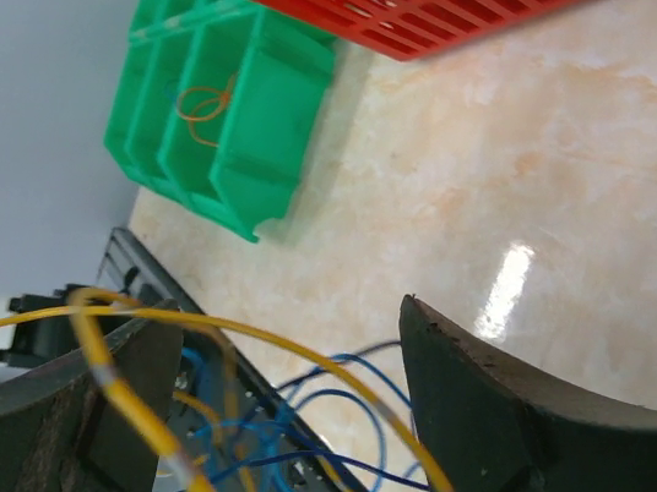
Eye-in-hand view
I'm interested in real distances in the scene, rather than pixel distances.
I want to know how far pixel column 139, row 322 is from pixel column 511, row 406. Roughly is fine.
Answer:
Roughly 0.09 m.
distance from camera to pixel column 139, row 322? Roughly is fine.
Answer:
Roughly 0.12 m.
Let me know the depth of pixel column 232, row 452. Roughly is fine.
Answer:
Roughly 0.39 m.
